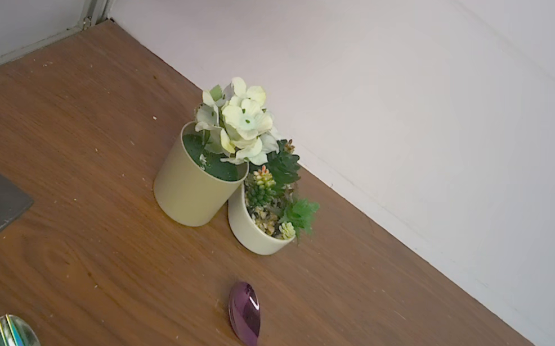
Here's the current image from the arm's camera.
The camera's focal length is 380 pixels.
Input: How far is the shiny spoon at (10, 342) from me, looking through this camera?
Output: approximately 232 mm
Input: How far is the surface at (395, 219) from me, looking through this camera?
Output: approximately 676 mm
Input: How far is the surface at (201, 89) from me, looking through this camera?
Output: approximately 613 mm
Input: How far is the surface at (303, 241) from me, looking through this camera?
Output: approximately 527 mm
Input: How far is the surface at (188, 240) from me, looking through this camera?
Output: approximately 401 mm
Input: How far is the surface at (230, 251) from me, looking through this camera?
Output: approximately 430 mm
